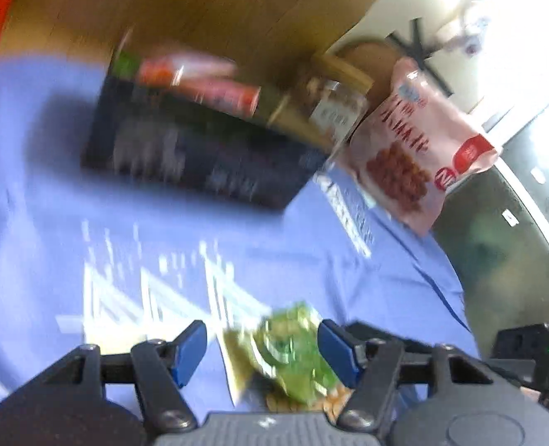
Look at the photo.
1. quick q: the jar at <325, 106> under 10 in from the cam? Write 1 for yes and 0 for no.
0
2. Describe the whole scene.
A table covered with a blue cloth holds a dark box with several items in it, and a pink bag leans beside the box. A green and white packet lies between the black gripper fingers at the bottom of the view. The view is tilted and somewhat blurry.
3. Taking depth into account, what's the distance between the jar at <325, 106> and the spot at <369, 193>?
6.9 in
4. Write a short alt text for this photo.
A black gripper reaches toward a packet on a blue-covered table, with a filled dark box and a pink bag beyond it.
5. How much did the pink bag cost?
The photo doesn't show what the pink bag cost.
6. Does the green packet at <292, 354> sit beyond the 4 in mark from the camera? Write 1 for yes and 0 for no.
1
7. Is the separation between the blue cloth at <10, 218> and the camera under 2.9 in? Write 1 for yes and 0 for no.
0
